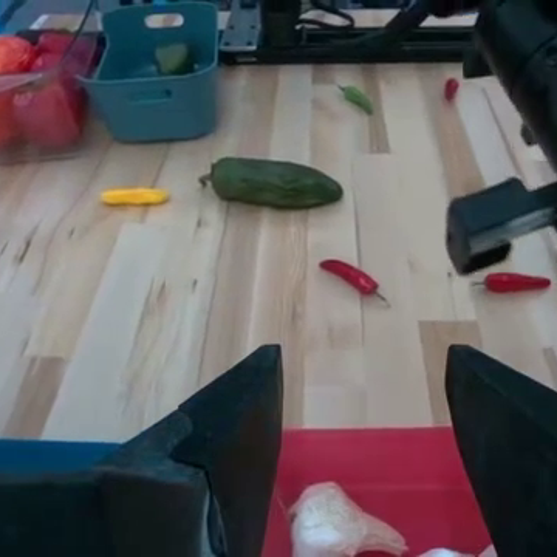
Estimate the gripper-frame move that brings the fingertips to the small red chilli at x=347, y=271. 1.2 cm to the right, 7.6 cm down and 29.6 cm forward
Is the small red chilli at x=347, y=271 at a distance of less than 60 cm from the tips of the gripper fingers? Yep
